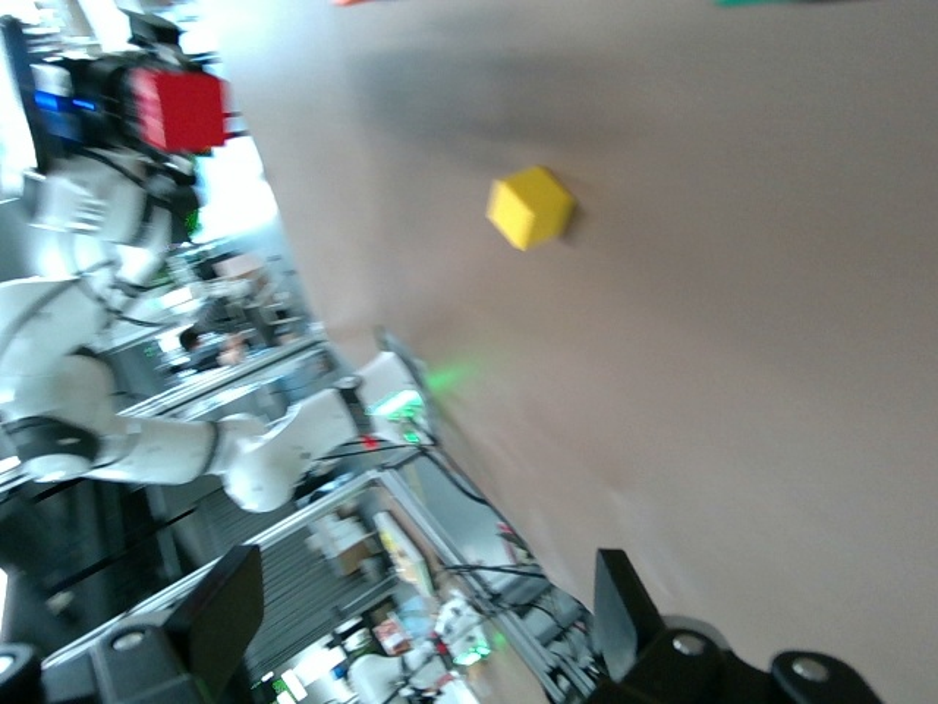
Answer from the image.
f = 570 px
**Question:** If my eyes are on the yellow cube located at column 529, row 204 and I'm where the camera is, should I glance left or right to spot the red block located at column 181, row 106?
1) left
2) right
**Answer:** 1

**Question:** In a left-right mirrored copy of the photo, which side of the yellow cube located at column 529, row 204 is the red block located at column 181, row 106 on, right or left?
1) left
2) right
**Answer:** 2

